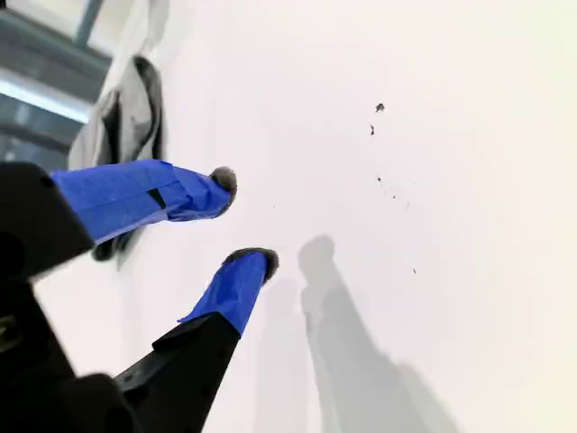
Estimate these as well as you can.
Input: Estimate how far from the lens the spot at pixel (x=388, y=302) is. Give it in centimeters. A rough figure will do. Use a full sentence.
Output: The camera sees the spot at pixel (x=388, y=302) at a depth of 13 centimeters.
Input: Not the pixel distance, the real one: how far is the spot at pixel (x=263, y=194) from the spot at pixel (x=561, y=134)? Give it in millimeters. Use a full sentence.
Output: A straight line from the spot at pixel (x=263, y=194) to the spot at pixel (x=561, y=134) would be 130 millimeters long.
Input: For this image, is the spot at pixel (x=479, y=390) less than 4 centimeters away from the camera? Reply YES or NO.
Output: NO
